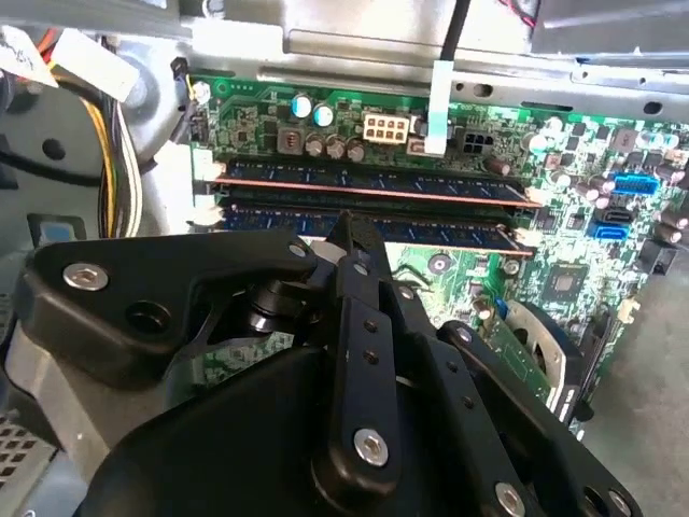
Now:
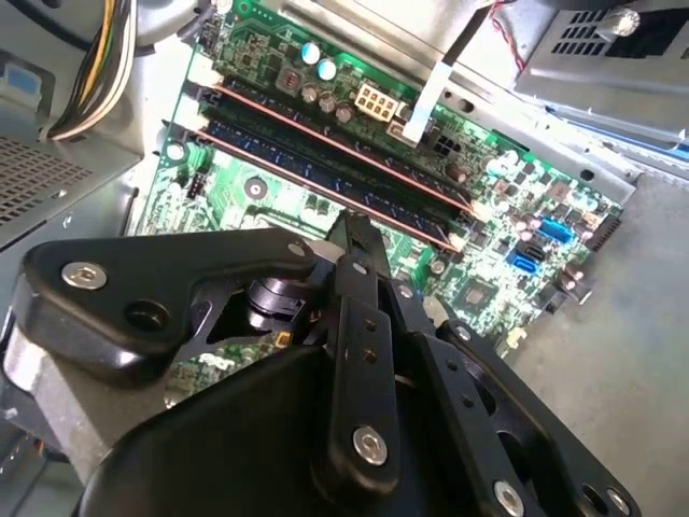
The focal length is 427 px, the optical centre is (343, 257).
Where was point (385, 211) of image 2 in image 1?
[436, 238]
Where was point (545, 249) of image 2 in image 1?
[629, 207]
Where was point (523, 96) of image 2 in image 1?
[545, 55]
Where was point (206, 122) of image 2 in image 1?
[223, 213]
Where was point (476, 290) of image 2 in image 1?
[563, 276]
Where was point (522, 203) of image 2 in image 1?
[584, 167]
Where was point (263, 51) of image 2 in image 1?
[255, 121]
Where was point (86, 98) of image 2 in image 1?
[113, 228]
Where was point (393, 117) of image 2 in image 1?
[409, 136]
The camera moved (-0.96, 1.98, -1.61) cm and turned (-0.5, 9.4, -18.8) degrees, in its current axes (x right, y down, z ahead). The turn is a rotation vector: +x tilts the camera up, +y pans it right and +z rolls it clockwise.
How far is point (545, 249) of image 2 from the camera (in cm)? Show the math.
In image 1: (629, 207)
Lens distortion: small
Corrected for the turn = (629, 207) rotated by (0.5, -9.4, 18.8) degrees = (539, 284)
Disparity in y = 284 - 249 = 35 px
Pixels from centre = 284 - 257 = 27 px
Depth = (focal length * move down - pixels from centre * move ahead) / disparity = (427 * 1.98 - 27 * (-1.61)) / 35 = (845.46 - (-43.47)) / 35 = 888.93 / 35 = 25.4 cm
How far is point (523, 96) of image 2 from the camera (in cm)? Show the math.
In image 1: (545, 55)
Lens distortion: small
Corrected for the turn = (545, 55) rotated by (0.5, -9.4, 18.8) degrees = (516, 125)
Disparity in y = 125 - 96 = 29 px
Pixels from centre = 125 - 257 = -132 px
Depth = (focal length * move down - pixels from centre * move ahead) / disparity = (427 * 1.98 - (-132) * (-1.61)) / 29 = (845.46 - 212.52) / 29 = 632.94 / 29 = 21.8 cm
